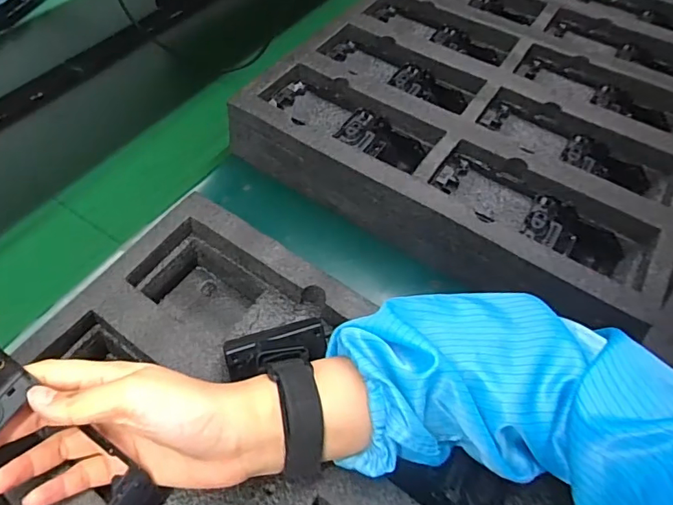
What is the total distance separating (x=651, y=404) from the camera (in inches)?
12.60

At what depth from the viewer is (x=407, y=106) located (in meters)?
0.57

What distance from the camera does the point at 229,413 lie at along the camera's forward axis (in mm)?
284

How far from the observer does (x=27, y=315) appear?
0.47 meters

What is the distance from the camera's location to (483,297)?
376mm

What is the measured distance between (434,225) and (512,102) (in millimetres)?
219

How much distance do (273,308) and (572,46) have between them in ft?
1.83

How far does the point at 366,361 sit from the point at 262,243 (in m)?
0.16

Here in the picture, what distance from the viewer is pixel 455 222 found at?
0.48 meters

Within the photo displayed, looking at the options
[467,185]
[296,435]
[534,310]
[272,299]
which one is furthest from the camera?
[467,185]

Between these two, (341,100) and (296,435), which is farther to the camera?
(341,100)

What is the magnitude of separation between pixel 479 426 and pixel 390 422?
0.05 metres

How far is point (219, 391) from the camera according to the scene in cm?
28.9

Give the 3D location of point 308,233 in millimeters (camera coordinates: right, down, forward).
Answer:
(-33, -22, 551)

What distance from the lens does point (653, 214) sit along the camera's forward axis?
52.1 cm

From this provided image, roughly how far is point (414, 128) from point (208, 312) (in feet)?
0.99

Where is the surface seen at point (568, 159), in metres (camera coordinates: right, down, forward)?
(0.241, -0.102, 0.577)

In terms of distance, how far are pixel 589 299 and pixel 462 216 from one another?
0.12 metres

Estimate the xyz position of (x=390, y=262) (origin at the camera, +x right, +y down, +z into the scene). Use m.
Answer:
(0.052, 0.008, 0.539)

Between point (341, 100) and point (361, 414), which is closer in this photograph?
point (361, 414)

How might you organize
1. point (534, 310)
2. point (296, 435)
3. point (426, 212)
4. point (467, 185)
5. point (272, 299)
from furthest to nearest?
1. point (467, 185)
2. point (426, 212)
3. point (272, 299)
4. point (534, 310)
5. point (296, 435)

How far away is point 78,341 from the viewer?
14.70 inches

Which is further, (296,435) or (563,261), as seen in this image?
(563,261)
